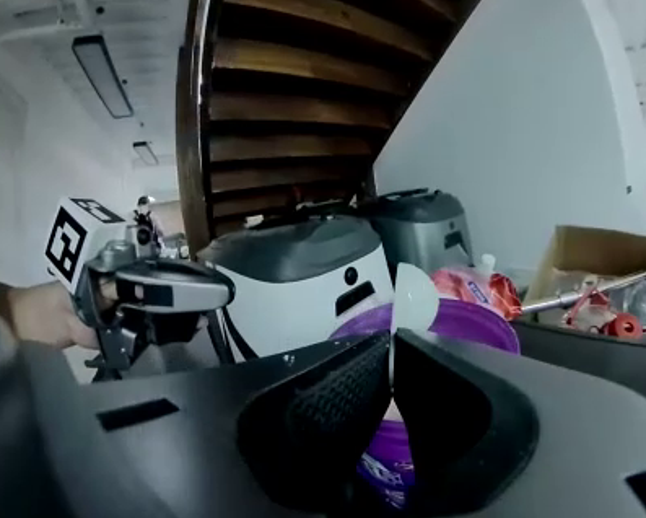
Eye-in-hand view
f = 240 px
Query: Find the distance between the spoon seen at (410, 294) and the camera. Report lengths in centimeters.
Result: 12.2 cm.
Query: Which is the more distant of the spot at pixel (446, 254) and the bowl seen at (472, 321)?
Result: The spot at pixel (446, 254).
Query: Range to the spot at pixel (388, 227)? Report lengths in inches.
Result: 44.0 in.
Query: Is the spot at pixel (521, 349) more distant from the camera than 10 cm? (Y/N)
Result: Y.
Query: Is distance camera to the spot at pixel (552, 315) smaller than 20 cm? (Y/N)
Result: N.
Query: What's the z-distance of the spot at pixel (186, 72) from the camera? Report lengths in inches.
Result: 52.0 in.
